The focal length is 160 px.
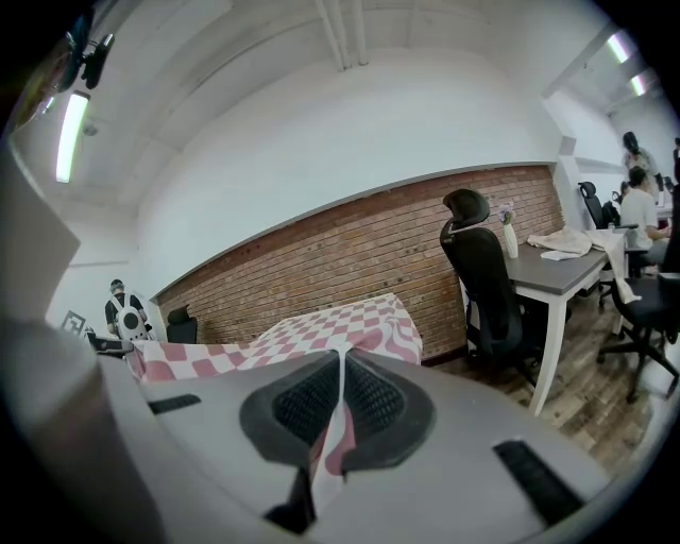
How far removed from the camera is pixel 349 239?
1.172m

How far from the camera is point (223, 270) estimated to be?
139.3 centimetres

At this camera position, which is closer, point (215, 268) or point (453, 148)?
point (453, 148)

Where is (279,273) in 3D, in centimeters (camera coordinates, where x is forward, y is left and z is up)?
(128.6, 52.5, -1.1)

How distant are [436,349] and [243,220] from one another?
1.891 m

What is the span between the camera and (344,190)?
101.7cm

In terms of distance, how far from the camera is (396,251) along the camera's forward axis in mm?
1124

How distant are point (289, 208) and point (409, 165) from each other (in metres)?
0.899

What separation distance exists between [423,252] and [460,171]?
2.234 ft

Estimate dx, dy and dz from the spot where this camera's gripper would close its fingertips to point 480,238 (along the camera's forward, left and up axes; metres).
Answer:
(0.393, -0.539, 0.183)

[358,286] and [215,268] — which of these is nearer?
[358,286]

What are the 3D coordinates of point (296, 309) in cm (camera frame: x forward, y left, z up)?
(128.5, 38.1, -31.2)

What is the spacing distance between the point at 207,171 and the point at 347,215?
154.6 cm

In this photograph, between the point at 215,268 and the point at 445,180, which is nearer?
the point at 445,180

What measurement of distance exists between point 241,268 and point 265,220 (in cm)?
54.7

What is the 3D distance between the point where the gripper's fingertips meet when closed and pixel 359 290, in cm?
109.5

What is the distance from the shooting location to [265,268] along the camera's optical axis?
130.6 cm

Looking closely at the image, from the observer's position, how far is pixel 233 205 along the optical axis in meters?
1.164

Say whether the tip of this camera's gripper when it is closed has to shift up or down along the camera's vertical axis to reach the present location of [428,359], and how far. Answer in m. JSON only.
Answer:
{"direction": "down", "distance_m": 0.676}

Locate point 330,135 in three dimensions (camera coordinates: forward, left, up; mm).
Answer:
(987, 89, 1027)

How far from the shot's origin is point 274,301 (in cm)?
131.6

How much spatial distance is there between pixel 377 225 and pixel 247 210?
3.430 ft

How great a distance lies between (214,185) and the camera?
118.5cm

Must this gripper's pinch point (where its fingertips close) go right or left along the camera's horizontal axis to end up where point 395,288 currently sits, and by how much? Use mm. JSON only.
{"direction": "right", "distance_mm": 397}

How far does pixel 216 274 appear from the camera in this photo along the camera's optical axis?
1.416m
